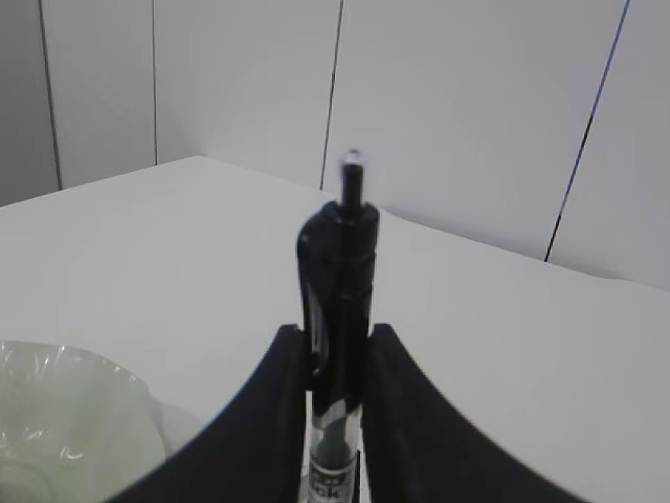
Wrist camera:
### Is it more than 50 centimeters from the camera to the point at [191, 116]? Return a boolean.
true

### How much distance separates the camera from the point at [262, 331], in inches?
21.0 inches

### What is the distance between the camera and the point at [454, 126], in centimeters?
78.0 centimeters

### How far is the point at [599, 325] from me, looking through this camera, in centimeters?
61.4 centimeters

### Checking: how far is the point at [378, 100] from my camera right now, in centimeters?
83.0 centimeters

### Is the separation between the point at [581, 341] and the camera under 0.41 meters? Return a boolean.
false

